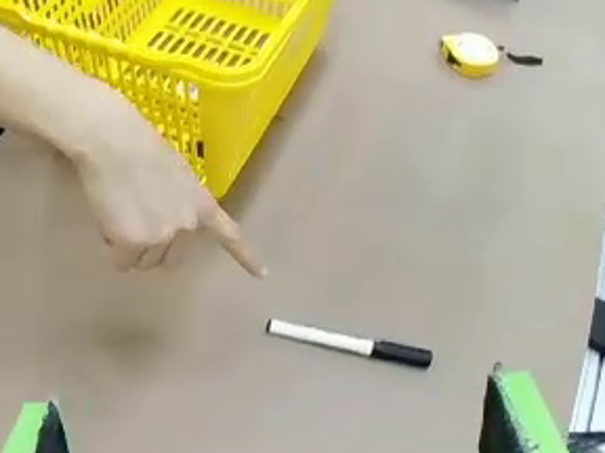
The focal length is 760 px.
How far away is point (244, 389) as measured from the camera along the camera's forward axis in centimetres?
58.7

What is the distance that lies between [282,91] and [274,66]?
0.505 ft

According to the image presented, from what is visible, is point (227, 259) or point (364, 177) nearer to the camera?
point (227, 259)

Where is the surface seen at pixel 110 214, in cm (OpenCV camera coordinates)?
(-12.5, -0.7, 48.7)

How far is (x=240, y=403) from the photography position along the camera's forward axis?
0.578 metres

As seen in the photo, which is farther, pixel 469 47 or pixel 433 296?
pixel 469 47

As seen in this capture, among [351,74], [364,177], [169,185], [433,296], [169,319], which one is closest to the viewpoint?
[169,185]

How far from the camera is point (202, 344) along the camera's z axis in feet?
1.990

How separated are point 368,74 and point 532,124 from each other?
0.633 ft

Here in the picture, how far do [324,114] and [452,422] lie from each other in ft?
1.154

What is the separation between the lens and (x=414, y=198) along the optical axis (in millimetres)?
731

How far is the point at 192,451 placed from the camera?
1.804ft

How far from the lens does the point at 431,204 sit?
28.70 inches

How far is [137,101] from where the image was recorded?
0.594m

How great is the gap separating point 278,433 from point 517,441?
1.541ft

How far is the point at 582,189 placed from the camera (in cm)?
76.6

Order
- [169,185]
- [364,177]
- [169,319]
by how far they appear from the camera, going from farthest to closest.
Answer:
[364,177], [169,319], [169,185]

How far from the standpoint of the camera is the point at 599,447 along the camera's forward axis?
0.727 meters

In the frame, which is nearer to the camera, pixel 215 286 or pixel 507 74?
pixel 215 286

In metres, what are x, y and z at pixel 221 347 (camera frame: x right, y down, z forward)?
(-0.064, 0.098, 0.607)

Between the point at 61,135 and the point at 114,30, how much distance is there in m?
0.333

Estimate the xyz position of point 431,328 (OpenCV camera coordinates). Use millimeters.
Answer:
(111, 87, 643)

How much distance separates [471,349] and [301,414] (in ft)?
0.522
